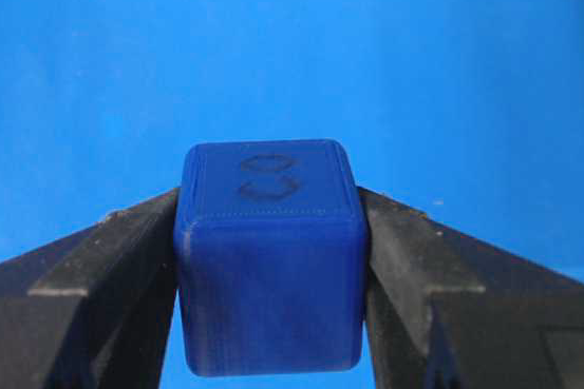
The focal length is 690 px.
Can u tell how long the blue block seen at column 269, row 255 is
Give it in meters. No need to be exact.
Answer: Estimated 0.05m.
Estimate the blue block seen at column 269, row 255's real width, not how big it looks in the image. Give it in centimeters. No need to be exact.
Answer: Somewhere near 3cm.
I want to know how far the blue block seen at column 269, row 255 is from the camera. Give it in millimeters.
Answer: 122mm, roughly.
